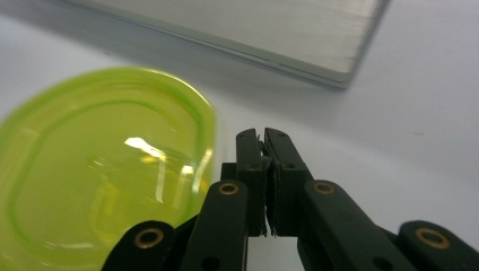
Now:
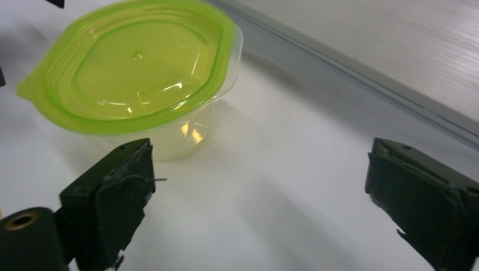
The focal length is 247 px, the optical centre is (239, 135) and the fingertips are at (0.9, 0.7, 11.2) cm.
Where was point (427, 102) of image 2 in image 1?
[273, 56]
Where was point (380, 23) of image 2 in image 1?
out of view
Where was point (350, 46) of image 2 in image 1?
[205, 24]
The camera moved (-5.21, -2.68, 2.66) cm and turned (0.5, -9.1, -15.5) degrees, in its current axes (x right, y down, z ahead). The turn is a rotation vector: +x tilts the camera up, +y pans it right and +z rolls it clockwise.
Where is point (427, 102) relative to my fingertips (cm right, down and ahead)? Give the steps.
In image 1: (273, 56)
Lens distortion: small
Corrected for the turn = (273, 56) rotated by (-0.5, 9.1, 15.5) degrees = (334, 73)
Parallax in x = 334 − 427 = -93 px
Pixels from centre = 334 − 239 = 95 px
Depth = (focal length × move right − pixels from centre × move ahead) / parallax = (247 × (-5.21) − 95 × 2.66) / (-93) = (-1286.87 − 252.7) / (-93) = -1539.57 / (-93) = 16.6 cm
Right of the camera ≈ 12.8 cm
Down from the camera ≈ -2.3 cm
Offset = (right, down, depth) − fingertips = (12.8, -2.3, 16.6) − (0.9, 0.7, 11.2) = (11.9, -3.0, 5.4) cm
Between the fingers? no
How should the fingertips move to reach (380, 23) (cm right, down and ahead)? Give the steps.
In image 1: out of view, so can't triangulate
Depth by eye ≈ 19.9 cm
Right of the camera ≈ 11.5 cm
Down from the camera ≈ -9.2 cm
Offset = (right, down, depth) − fingertips = (11.5, -9.2, 19.9) − (0.9, 0.7, 11.2) = (10.6, -9.9, 8.7) cm
Between the fingers? no
